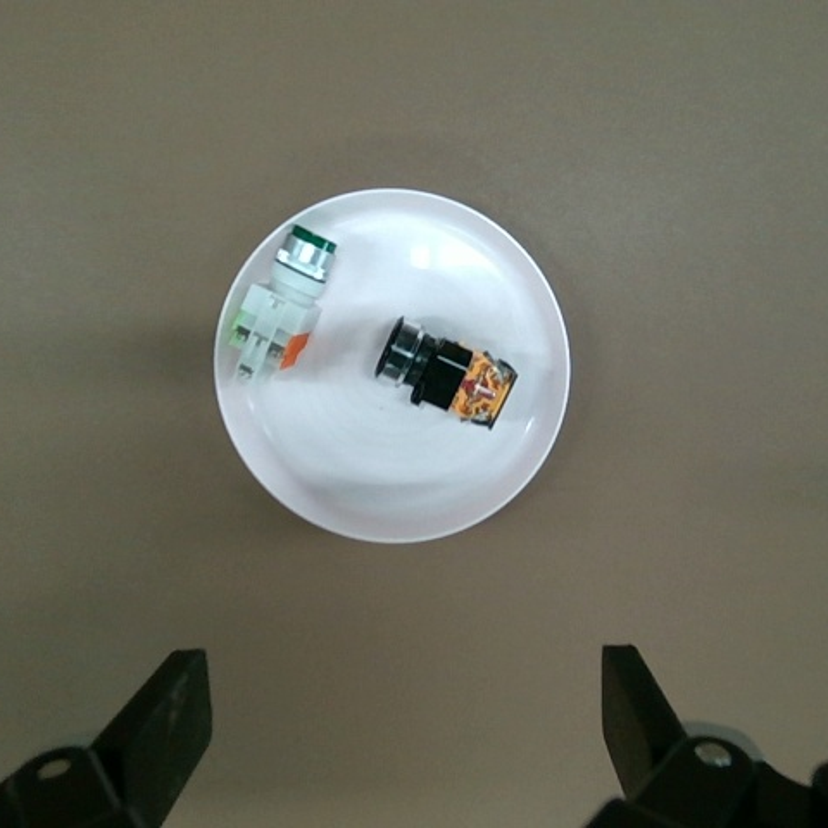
Before I do anything, I need to know how wide the plate is. Give it in cm. Number only. 18.5
Range to the switch, in cm? Number only. 33.1
Looking at this photo, what's the depth of the plate, in cm? Number only. 37.5
